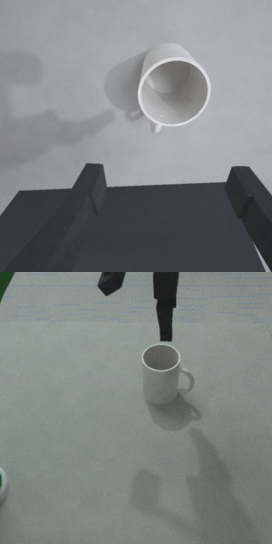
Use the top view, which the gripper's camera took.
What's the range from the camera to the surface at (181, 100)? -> The surface at (181, 100) has a depth from the camera of 24.7 centimetres.
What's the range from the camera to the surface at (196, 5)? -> The surface at (196, 5) has a depth from the camera of 22.1 centimetres.
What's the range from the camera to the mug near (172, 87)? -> The mug near (172, 87) has a depth from the camera of 28.2 centimetres.
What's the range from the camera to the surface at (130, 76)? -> The surface at (130, 76) has a depth from the camera of 28.2 centimetres.
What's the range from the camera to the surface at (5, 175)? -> The surface at (5, 175) has a depth from the camera of 45.3 centimetres.
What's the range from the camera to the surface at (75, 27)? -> The surface at (75, 27) has a depth from the camera of 25.0 centimetres.
